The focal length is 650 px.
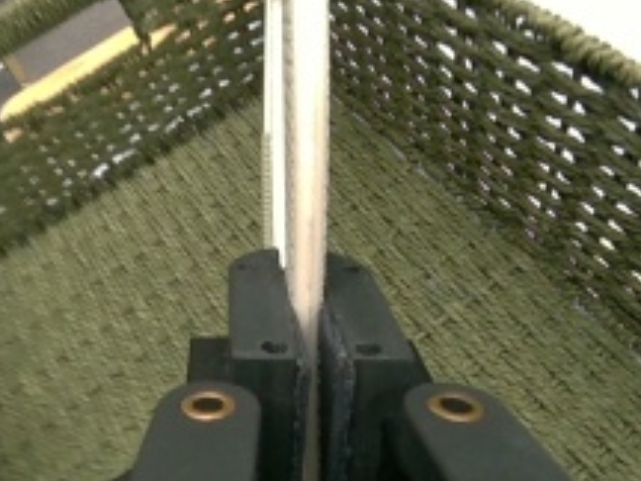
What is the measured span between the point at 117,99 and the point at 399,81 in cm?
14.1

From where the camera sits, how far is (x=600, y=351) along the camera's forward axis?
0.269 meters

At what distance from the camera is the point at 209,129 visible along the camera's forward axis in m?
0.364

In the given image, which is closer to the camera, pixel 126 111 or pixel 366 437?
pixel 366 437

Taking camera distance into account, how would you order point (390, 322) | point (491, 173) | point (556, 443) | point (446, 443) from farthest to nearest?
point (491, 173) → point (556, 443) → point (390, 322) → point (446, 443)

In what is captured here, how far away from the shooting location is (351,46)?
32.3cm

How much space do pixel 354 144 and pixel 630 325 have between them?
15.3cm

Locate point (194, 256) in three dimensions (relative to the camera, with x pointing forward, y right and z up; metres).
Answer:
(0.318, -0.064, -0.008)

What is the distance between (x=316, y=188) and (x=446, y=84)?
19.8cm

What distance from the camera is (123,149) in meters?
0.346

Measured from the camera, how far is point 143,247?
0.323 meters

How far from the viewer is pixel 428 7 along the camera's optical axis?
256 mm

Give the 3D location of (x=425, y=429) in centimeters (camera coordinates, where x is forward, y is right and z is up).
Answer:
(7.0, 1.1, -2.0)

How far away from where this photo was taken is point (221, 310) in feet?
0.985

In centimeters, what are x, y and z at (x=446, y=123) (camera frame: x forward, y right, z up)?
(28.9, 5.2, 5.0)

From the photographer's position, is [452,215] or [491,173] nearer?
[491,173]

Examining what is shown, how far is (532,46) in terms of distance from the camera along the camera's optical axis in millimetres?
221

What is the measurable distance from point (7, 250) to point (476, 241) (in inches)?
9.50

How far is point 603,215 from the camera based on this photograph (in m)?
0.241

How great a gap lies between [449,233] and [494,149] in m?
0.050

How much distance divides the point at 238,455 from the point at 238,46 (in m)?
0.321

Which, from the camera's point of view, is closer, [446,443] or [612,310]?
[446,443]

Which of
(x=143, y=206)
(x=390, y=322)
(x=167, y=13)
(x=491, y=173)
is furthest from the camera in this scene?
(x=143, y=206)
